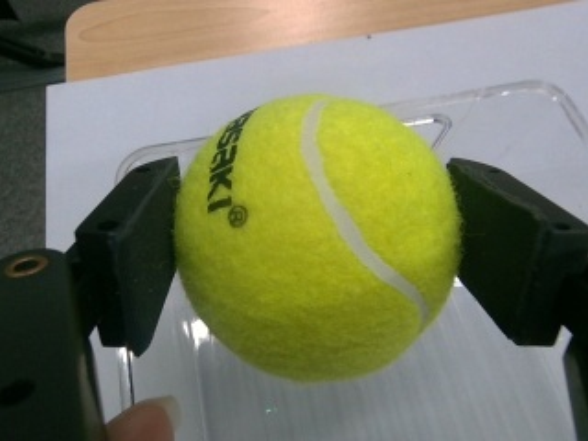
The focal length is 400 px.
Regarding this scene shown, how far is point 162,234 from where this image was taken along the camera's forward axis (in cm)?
8.7

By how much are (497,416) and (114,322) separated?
0.526ft

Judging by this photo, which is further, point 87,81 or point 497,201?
point 87,81

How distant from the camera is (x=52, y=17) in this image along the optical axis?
48.38 inches

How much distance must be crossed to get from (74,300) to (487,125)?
0.226m

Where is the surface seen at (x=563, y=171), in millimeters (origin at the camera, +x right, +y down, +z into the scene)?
(144, -26, 215)

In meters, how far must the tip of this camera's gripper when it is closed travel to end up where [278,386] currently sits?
0.094

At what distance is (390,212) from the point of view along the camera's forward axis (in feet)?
0.216

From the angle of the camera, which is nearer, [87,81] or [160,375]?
[160,375]

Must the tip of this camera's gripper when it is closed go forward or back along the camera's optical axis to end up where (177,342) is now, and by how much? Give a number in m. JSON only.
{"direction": "forward", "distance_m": 0.063}

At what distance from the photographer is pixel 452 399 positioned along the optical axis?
167 millimetres

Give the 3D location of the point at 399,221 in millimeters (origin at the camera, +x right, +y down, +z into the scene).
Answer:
(17, 0, 66)

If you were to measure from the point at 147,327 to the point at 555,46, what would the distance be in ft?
0.958

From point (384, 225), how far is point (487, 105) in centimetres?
19.9

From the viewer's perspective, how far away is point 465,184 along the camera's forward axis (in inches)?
3.67

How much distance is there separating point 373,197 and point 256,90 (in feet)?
0.607

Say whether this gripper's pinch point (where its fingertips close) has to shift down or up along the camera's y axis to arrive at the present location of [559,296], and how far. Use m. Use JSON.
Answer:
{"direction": "down", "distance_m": 0.019}

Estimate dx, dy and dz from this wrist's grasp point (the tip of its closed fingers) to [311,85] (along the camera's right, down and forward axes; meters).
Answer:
(0.007, -0.075, 0.127)

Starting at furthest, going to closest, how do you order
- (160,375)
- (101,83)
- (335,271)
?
(101,83), (160,375), (335,271)

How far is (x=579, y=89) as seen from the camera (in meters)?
0.239

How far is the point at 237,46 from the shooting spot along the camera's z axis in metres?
0.281

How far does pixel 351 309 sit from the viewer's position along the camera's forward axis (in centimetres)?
6.6

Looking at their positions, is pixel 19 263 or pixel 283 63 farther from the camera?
pixel 283 63

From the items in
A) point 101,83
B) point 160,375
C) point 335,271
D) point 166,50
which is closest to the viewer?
point 335,271

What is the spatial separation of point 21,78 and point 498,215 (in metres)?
1.354

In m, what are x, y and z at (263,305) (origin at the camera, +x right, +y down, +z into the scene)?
(-0.005, 0.014, 0.067)

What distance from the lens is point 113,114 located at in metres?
0.225
